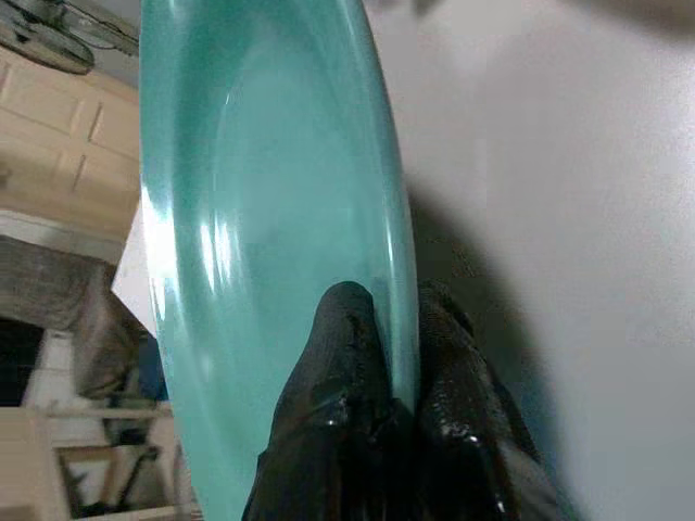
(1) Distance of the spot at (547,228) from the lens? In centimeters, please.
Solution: Approximately 12.0 cm
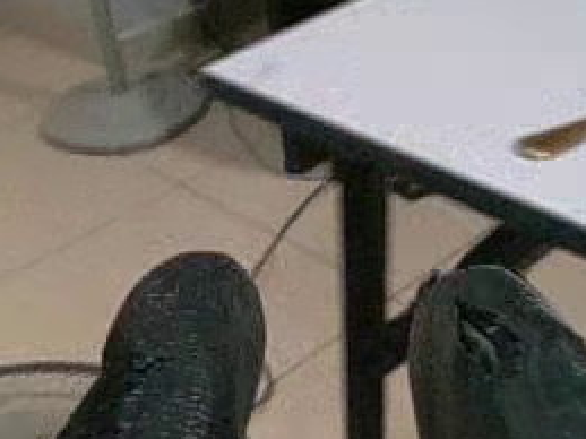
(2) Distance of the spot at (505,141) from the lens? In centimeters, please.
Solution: Approximately 41.6 cm
